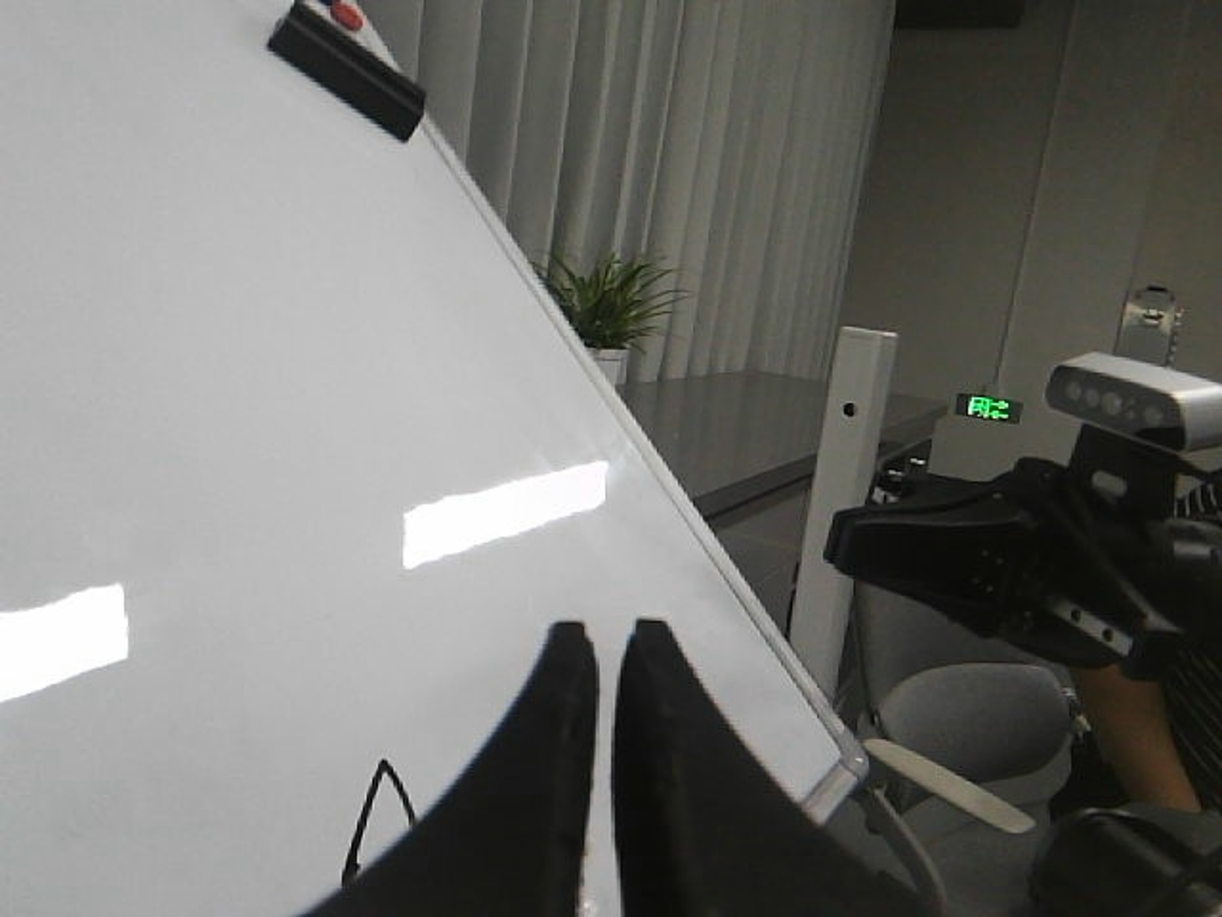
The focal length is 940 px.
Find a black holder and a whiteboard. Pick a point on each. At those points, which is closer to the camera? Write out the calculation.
Black holder: at (346, 65), depth ~ 71.1 cm
Whiteboard: at (231, 383), depth ~ 47.2 cm
Compare the depths: 47.2 < 71.1
Closer: whiteboard
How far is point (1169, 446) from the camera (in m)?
0.364
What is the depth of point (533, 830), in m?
0.070
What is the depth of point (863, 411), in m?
0.670
